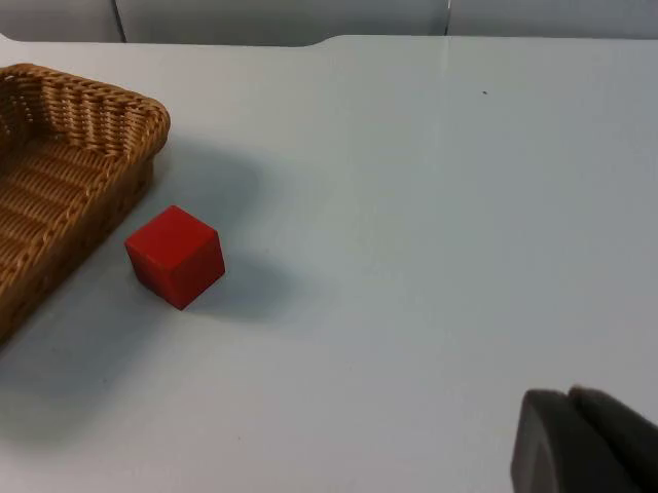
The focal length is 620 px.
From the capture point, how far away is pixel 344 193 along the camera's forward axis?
56.9 cm

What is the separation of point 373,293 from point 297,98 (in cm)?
27.6

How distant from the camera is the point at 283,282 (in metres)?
0.499

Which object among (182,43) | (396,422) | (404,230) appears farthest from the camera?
(182,43)

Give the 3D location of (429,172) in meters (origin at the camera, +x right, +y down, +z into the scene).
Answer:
(0.095, -0.087, 0.587)

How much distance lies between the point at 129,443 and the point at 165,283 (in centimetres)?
11.5

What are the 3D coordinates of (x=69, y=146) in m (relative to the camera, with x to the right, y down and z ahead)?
(-0.248, -0.114, 0.608)

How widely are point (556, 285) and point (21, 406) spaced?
0.401 metres

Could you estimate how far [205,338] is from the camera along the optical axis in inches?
18.27

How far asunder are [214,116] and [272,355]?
11.92 inches

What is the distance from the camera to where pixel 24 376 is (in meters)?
0.444

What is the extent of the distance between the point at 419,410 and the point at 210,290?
7.38 inches

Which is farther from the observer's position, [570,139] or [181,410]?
[570,139]

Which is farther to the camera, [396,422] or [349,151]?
[349,151]

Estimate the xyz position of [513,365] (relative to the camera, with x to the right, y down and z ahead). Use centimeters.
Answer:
(13.1, 7.1, 44.6)

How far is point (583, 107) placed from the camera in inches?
25.67

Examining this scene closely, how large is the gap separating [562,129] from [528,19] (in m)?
0.205

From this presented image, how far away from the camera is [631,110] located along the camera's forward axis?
649 mm

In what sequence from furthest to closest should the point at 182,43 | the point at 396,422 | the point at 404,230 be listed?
the point at 182,43, the point at 404,230, the point at 396,422

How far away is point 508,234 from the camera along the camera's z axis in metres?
0.532

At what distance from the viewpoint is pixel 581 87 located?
676 mm

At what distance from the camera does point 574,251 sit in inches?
20.43
